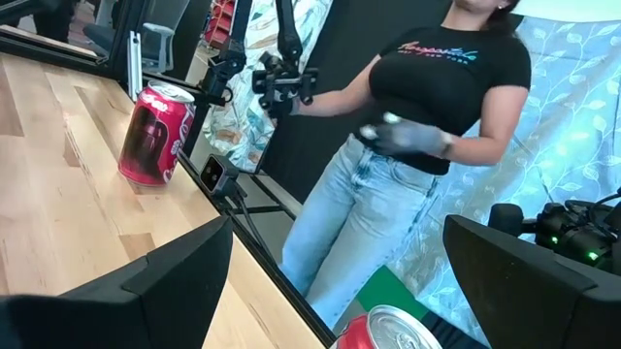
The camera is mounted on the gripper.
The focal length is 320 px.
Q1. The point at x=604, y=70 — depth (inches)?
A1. 30.9 inches.

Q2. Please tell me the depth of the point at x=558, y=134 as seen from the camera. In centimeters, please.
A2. 82.8 centimeters.

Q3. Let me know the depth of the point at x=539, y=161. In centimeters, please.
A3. 85.3 centimeters.

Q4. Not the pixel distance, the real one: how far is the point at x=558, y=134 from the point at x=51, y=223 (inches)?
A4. 41.6 inches.

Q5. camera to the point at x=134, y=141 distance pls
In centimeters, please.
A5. 38.1 centimeters.

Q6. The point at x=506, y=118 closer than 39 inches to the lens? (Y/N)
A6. Y.

